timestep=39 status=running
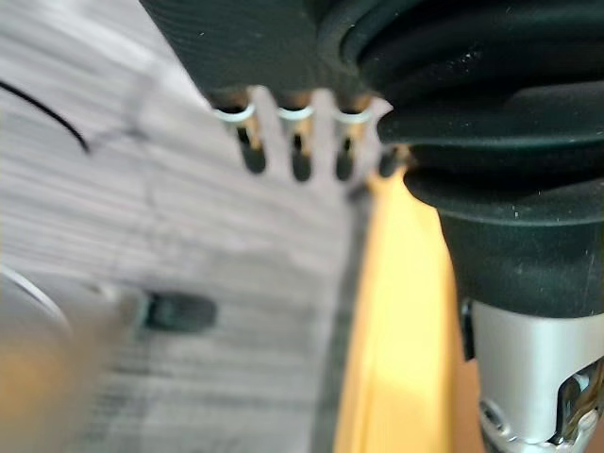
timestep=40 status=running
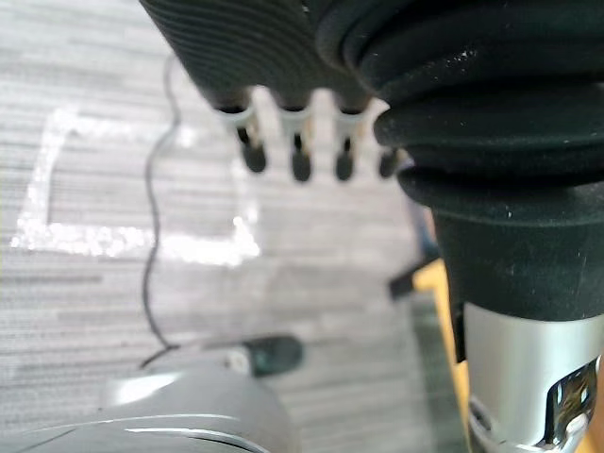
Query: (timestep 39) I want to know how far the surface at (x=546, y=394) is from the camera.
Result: The surface at (x=546, y=394) lies at roughly 6.9 centimetres from the camera.
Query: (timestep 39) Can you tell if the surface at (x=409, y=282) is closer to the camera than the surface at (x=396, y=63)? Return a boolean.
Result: false
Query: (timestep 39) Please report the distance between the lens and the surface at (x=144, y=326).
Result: The depth at the surface at (x=144, y=326) is 45.0 centimetres.
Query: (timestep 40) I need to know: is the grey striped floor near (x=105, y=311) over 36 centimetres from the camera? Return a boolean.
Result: true
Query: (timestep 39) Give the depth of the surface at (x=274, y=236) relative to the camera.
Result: The surface at (x=274, y=236) lies at roughly 58.0 centimetres from the camera.
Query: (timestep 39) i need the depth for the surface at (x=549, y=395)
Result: The surface at (x=549, y=395) has a depth from the camera of 6.9 centimetres.
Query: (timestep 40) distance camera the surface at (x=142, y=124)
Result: As far as I can tell, the surface at (x=142, y=124) is 59.9 centimetres from the camera.
